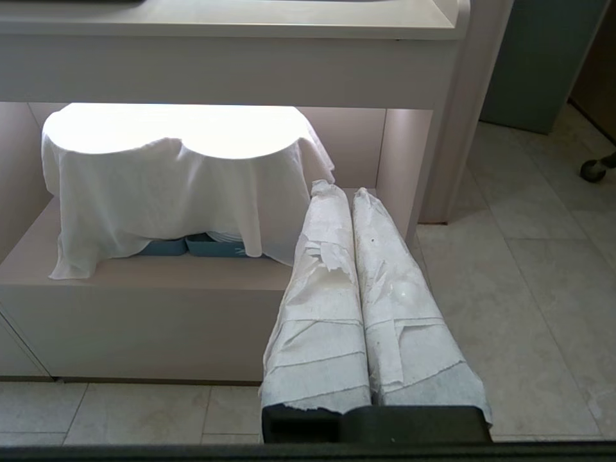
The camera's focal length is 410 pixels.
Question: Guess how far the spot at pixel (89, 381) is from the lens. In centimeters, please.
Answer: About 111.5 cm.

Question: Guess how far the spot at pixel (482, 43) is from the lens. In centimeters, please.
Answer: About 112.6 cm.

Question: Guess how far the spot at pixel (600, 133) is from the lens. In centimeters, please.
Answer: About 202.9 cm.

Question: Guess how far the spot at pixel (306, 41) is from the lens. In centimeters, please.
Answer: About 50.9 cm.

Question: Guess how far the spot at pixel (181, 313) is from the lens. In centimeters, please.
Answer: About 89.6 cm.

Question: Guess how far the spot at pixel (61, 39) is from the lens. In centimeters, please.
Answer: About 51.0 cm.

